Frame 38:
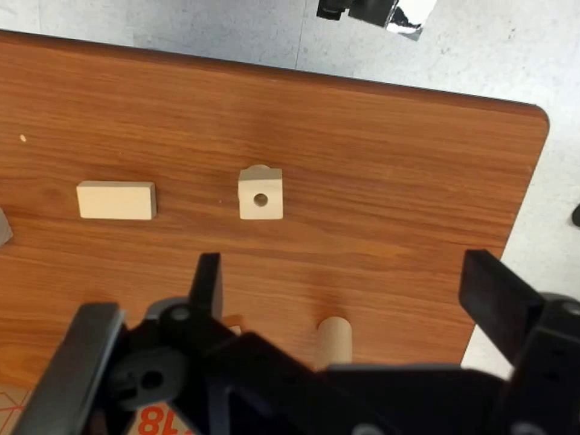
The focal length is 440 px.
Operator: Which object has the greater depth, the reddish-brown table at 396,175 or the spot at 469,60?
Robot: The spot at 469,60
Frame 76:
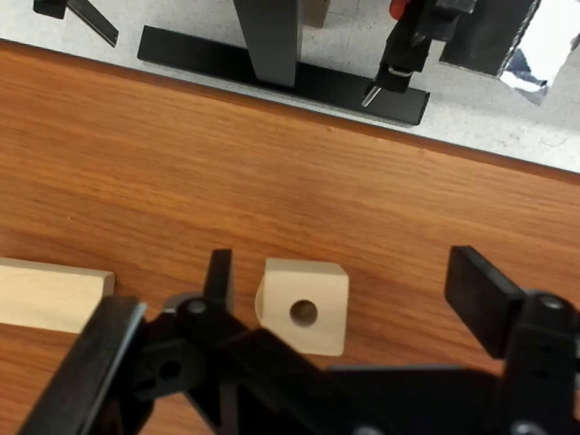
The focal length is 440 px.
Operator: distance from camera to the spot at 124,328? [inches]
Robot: 4.1in
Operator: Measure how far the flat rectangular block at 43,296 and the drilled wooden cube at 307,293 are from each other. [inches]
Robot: 5.0in
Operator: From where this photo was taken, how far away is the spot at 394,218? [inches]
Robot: 8.4in
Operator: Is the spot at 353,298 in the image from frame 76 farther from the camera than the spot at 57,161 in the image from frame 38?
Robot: No
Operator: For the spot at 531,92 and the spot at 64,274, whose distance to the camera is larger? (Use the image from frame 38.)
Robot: The spot at 531,92
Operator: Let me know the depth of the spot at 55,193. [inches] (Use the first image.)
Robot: 14.5in
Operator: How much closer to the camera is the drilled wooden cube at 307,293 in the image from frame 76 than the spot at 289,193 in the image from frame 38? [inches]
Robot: 7.1in
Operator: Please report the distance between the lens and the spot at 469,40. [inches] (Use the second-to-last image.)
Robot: 41.4in
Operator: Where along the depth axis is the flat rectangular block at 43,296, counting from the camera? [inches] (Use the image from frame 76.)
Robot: 8.0in
